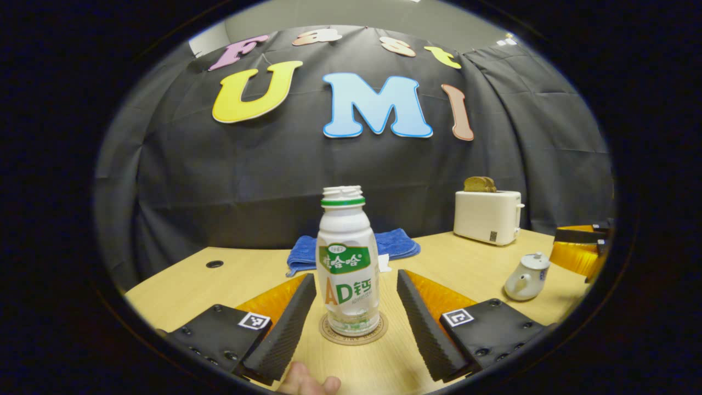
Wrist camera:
Give the 3D distance separating the spot at pixel x=406, y=199 and the spot at pixel x=477, y=150. Measure in centimetres.

about 45.6 centimetres

Measure how far the spot at pixel x=298, y=161 and the spot at pixel x=435, y=246 are from each other. Measure in centimetres.

about 51.3 centimetres

please estimate depth for the spot at pixel x=435, y=246
Measure in centimetres.

about 49.0 centimetres

Range to the spot at pixel x=477, y=150 in centimetres?

about 60.3 centimetres

What is the Euclidean distance between the spot at pixel x=469, y=293 and the spot at pixel x=220, y=252 in centimetres?

about 71.7 centimetres

Is the distance from the camera to the spot at pixel x=469, y=293 smaller than the distance from the camera to the spot at pixel x=298, y=161?

yep

